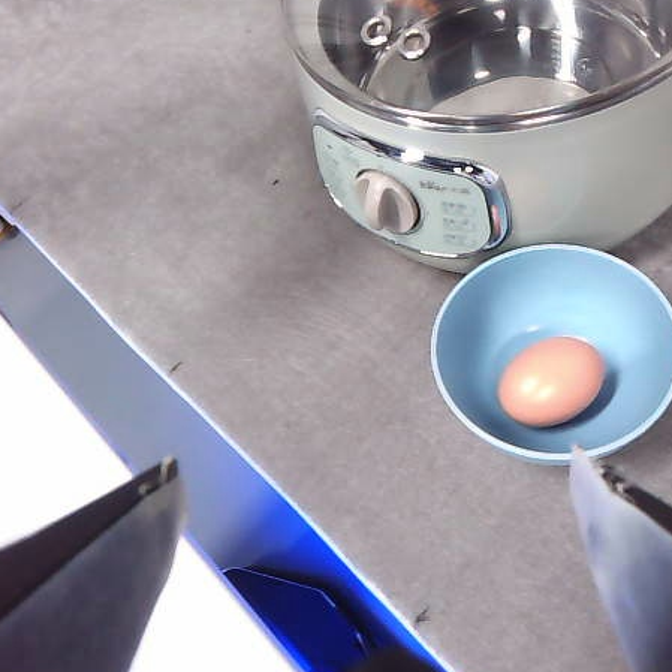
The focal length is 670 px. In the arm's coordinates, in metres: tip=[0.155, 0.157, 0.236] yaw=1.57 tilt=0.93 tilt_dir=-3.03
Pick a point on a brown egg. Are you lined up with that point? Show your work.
Brown egg: pixel (553, 382)
Where the gripper would land, going straight down: (448, 644)
Error right in the image: about 0.060 m
Error up in the image: about 0.114 m
Image right, in the arm's axes = (cos(yaw), sin(yaw)) = (cos(1.57), sin(1.57)) = (0.001, 1.000)
Image up, in the arm's axes = (-sin(yaw), cos(yaw)) = (-1.000, 0.001)
Move = error right * image right + error up * image up = 0.060 * (0.001, 1.000) + 0.114 * (-1.000, 0.001) = (-0.114, 0.060) m
Goal = tip + move = (0.155, 0.157) + (-0.114, 0.060) = (0.041, 0.217) m
Length of the move = sqrt((-0.114)^2 + 0.060^2) = 0.129 m
Lined up (within 0.02 m)? 0.129 >= 0.02, so no
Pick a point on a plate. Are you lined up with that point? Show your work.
Plate: pixel (491, 312)
Where the gripper would land, going straight down: (448, 644)
Error right in the image: about 0.034 m
Error up in the image: about 0.164 m
Image right, in the arm's axes = (cos(yaw), sin(yaw)) = (cos(1.57), sin(1.57)) = (0.001, 1.000)
Image up, in the arm's axes = (-sin(yaw), cos(yaw)) = (-1.000, 0.001)
Move = error right * image right + error up * image up = 0.034 * (0.001, 1.000) + 0.164 * (-1.000, 0.001) = (-0.164, 0.034) m
Goal = tip + move = (0.155, 0.157) + (-0.164, 0.034) = (-0.009, 0.191) m
Length of the move = sqrt((-0.164)^2 + 0.034^2) = 0.167 m
Lined up (within 0.02 m)? 0.167 >= 0.02, so no
